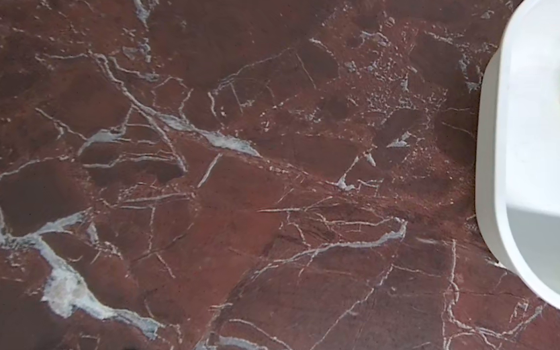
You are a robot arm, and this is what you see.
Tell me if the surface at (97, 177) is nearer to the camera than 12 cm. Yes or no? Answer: No.
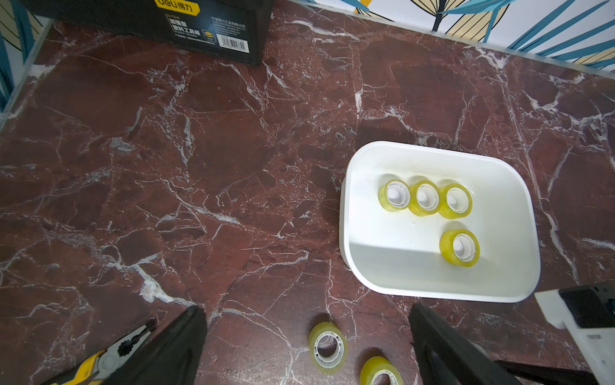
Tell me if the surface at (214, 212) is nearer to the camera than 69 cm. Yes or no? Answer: Yes.
